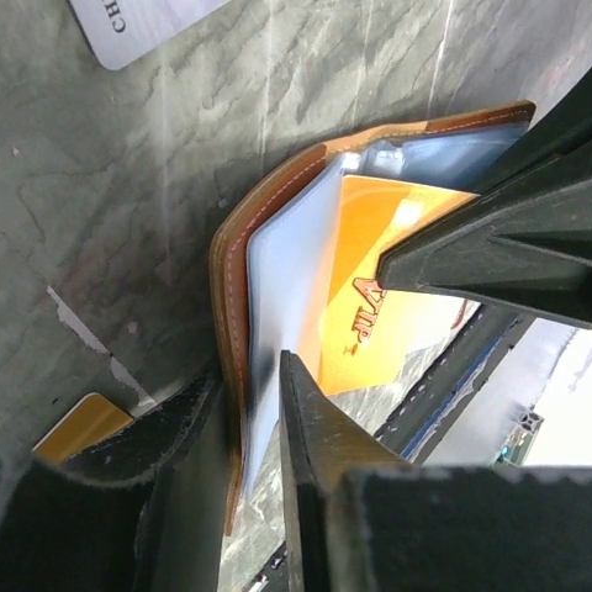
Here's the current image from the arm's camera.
When rendering a z-buffer whose values increase with distance from the camera, which has the larger value, the orange VIP card at pixel [374, 321] or the silver card at pixel [126, 25]?
Answer:
The orange VIP card.
If the arm is centered on the silver card at pixel [126, 25] and needs to be centered on the orange VIP card at pixel [374, 321], does it move right or left in the camera view?
Answer:
Right.
In a camera coordinate system whose z axis points into the scene, would the silver card at pixel [126, 25] sit at a lower z than the orange VIP card at pixel [374, 321]?
Answer:
Yes.
Which direction, right or left, would the silver card at pixel [126, 25] need to go to end up on the other side of the orange VIP card at pixel [374, 321] as seen by the camera?
Answer:
Right.
In a Cartesian frame with y pointing up over the image, would subtracting the y of the orange VIP card at pixel [374, 321] from the y of the silver card at pixel [126, 25] give a positive or negative number?
Answer:
Positive.
